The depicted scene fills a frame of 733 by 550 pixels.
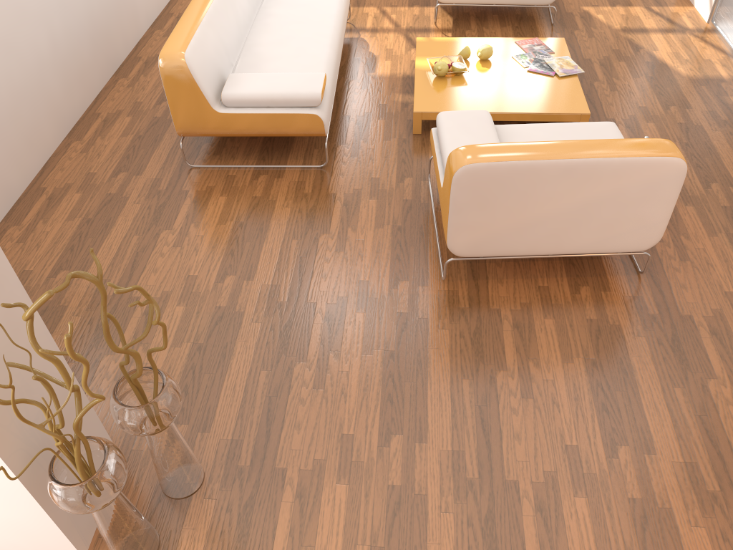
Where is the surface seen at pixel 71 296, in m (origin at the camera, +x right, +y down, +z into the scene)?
(-1.33, 0.10, 2.88)

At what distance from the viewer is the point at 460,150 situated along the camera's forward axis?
8.11 ft

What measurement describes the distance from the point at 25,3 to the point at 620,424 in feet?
11.8

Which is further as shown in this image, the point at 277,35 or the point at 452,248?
the point at 277,35

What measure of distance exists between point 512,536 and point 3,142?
3.07m

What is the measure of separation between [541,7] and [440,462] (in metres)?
4.13

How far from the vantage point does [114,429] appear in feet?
7.76

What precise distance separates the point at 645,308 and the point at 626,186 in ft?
1.88

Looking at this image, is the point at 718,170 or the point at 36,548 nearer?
the point at 36,548

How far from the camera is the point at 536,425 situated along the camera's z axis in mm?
2321

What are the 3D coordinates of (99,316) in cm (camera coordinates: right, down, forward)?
(-117, 18, 278)

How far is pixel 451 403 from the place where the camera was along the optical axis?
2.40 m

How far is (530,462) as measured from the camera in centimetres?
221

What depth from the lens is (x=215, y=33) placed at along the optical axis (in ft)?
11.6

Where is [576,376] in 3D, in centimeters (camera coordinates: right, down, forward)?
(82, 39, 247)

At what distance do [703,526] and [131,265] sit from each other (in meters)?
2.55

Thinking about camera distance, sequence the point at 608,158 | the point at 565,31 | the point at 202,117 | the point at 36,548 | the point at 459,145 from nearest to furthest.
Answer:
the point at 36,548, the point at 608,158, the point at 459,145, the point at 202,117, the point at 565,31

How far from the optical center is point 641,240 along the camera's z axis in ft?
8.75

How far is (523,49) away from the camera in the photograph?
4183mm

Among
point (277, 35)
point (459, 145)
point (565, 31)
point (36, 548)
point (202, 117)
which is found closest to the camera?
point (36, 548)

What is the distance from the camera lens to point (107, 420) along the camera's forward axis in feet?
7.85

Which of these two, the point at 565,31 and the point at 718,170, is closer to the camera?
the point at 718,170

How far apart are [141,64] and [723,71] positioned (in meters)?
3.99
